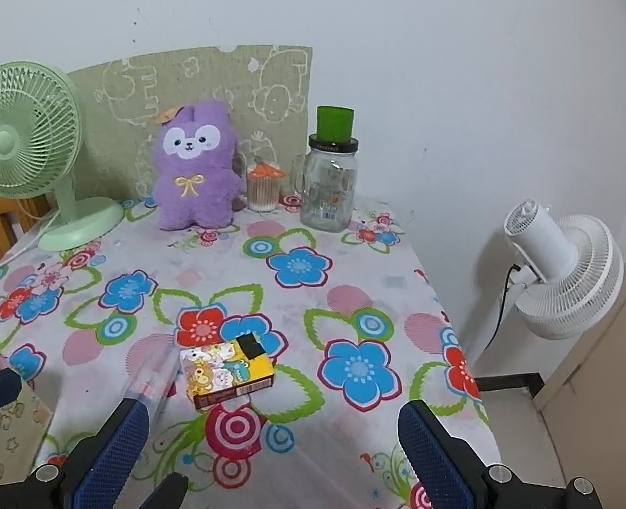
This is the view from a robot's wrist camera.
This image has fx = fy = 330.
Question: how far away is the point at (5, 465) from the camera in this shot
No need to be exact.
Answer: 130 mm, roughly.

Question: Taking depth into account, what's the distance between the point at (247, 98) and the point at (387, 408)? No need to be exact.
Answer: My estimate is 515 mm.

Question: Work out whether the point at (282, 328) or the point at (85, 425) is the more distant one.
Answer: I think the point at (282, 328).

